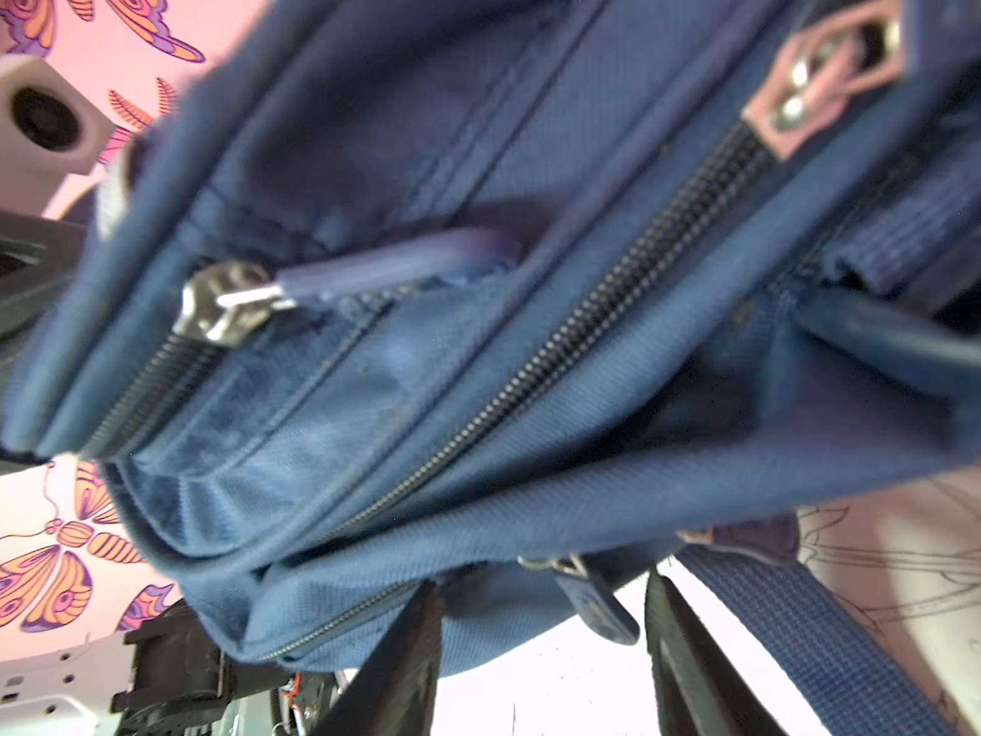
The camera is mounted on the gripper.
Input: what in-plane offset gets the end effector aligned with the backpack strap near (x=869, y=703) in the wrist cam view
(Unit: centimeters)
Output: Right by 7.9 cm, down by 2.5 cm
